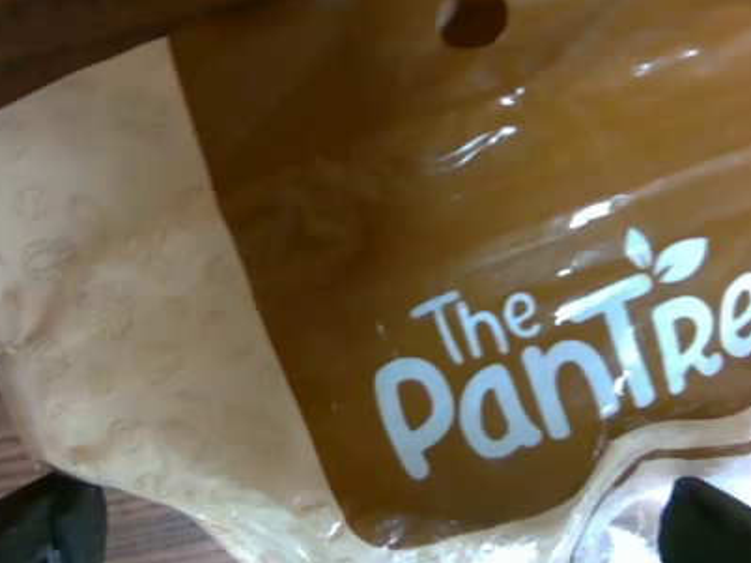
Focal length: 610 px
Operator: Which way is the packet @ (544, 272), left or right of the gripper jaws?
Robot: Right, that's it.
